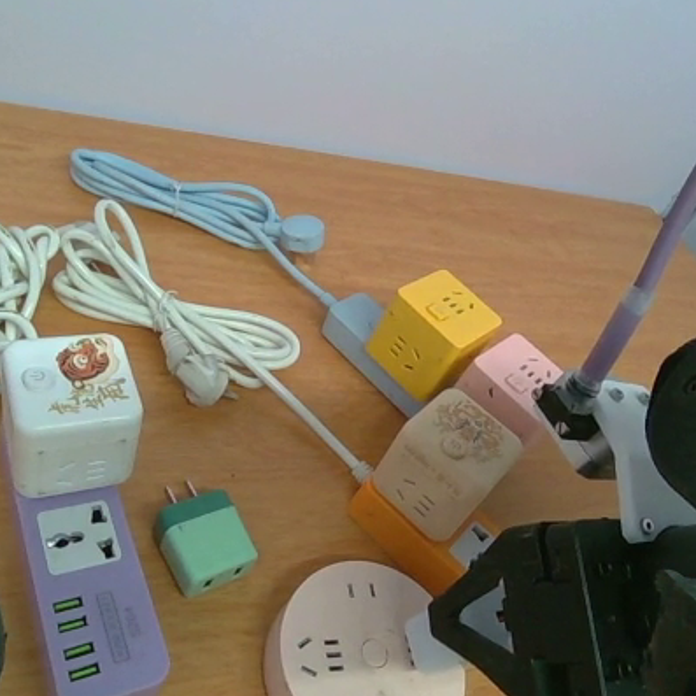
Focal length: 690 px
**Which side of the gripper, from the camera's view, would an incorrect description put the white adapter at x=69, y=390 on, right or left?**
Right

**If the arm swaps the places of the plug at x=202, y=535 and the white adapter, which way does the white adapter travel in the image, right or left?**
Right

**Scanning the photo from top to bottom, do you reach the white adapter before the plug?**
Yes

